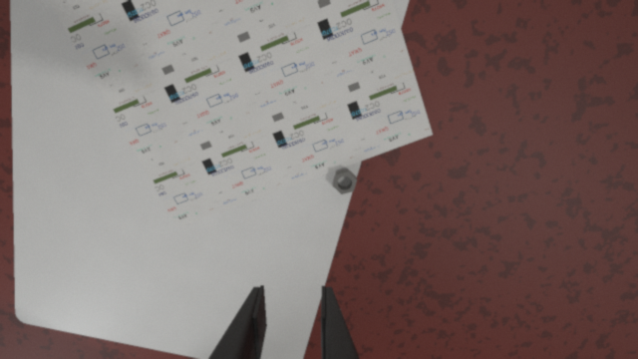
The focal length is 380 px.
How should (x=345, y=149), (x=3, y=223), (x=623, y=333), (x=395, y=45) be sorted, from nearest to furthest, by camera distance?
1. (x=395, y=45)
2. (x=345, y=149)
3. (x=3, y=223)
4. (x=623, y=333)

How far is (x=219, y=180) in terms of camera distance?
0.29 m

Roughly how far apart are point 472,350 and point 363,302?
0.11 metres

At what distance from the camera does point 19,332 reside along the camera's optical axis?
343mm

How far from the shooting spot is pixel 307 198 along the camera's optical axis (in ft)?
0.97

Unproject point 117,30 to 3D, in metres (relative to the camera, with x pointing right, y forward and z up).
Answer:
(-0.136, 0.258, 0.100)

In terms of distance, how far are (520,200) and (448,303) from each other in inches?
4.13

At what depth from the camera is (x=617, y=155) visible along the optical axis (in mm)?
283

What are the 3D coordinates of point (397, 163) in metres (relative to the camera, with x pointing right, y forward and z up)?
(0.058, 0.287, 0.012)

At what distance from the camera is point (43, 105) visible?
0.904 ft

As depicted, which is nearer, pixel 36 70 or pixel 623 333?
pixel 36 70

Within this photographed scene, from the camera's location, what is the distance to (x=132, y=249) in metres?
0.31

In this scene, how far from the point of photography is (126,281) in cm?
32.3

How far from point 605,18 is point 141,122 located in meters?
0.33

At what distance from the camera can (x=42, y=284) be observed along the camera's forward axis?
0.33 m

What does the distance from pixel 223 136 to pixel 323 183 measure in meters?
0.08

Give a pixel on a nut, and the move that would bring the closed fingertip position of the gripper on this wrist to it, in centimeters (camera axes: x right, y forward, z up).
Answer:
(347,187), offset (3.0, 16.4, 3.4)

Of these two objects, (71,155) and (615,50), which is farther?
(71,155)
